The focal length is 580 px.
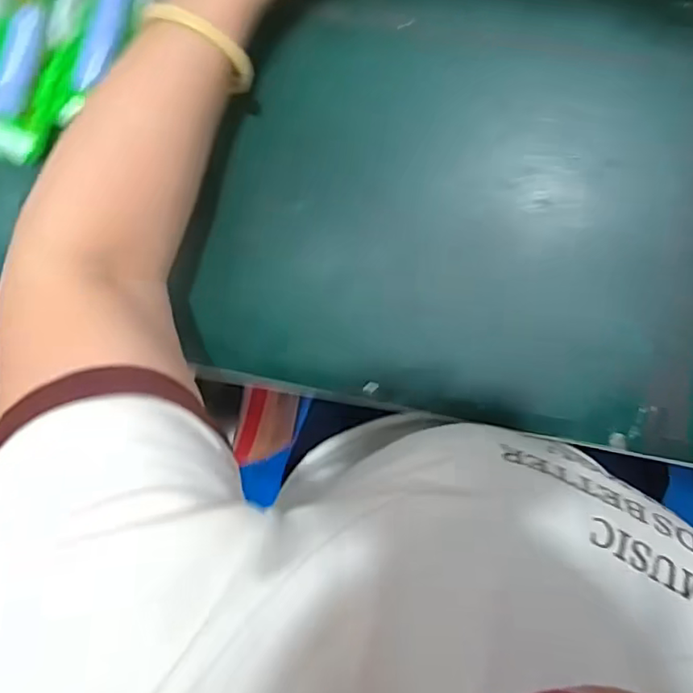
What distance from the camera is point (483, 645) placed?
206 mm

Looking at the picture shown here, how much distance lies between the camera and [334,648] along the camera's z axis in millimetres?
180

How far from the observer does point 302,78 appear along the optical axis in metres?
0.375

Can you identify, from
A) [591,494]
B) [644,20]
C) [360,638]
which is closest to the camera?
[360,638]

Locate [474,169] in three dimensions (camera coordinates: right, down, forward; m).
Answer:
(0.086, -0.120, 0.375)

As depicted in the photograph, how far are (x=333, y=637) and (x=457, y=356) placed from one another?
21.8 cm

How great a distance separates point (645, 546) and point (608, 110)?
0.264m

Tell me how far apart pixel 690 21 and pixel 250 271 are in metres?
0.328

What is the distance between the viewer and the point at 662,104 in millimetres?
333

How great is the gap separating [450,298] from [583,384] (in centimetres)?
10.2

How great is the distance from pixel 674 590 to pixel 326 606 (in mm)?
165

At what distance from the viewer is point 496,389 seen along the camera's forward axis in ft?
1.187

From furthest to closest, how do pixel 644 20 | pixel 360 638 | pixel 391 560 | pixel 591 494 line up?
pixel 644 20 > pixel 591 494 > pixel 391 560 > pixel 360 638

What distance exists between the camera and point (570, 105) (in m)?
0.354

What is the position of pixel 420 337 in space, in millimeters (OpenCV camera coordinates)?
(49, -7, 379)

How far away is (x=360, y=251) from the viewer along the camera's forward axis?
15.34 inches

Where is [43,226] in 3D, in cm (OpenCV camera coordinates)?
(-14.3, -5.9, 29.6)

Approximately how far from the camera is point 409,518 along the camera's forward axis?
220mm

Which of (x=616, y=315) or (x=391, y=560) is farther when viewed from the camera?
(x=616, y=315)

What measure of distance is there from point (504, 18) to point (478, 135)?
7.8 cm

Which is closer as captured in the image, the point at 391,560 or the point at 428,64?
the point at 391,560

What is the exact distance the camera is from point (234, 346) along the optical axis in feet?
1.312
